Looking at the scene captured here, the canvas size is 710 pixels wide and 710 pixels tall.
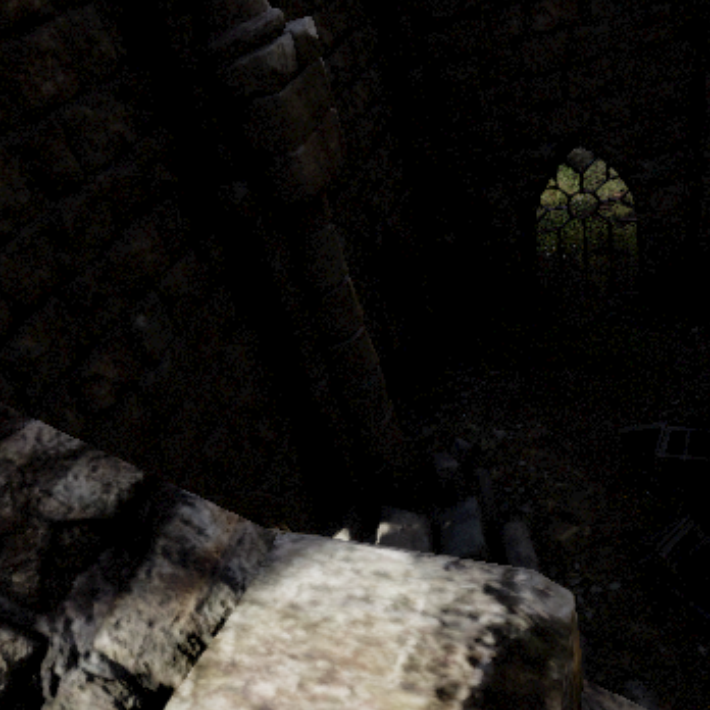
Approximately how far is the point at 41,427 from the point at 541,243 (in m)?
13.9

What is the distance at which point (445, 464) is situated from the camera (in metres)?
8.44

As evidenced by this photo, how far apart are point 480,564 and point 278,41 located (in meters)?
4.92

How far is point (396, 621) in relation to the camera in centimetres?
118

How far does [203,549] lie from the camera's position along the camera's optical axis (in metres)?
1.33

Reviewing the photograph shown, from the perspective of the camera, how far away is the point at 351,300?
686 cm

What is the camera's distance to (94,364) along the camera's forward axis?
14.3 ft

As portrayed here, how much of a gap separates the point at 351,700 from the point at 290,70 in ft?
17.0

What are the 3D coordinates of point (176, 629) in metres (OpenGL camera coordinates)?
(-0.35, -0.53, -1.20)

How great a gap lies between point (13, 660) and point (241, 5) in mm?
5196

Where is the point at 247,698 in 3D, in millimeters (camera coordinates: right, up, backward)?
(-192, -598, -1099)

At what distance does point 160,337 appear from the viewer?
5019 millimetres

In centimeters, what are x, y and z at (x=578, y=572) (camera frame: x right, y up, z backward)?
(225, -227, -711)

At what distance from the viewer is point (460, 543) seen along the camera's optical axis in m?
7.18

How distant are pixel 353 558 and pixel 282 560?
6.0 inches

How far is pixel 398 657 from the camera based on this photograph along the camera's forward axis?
3.67ft

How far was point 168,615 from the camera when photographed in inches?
47.9
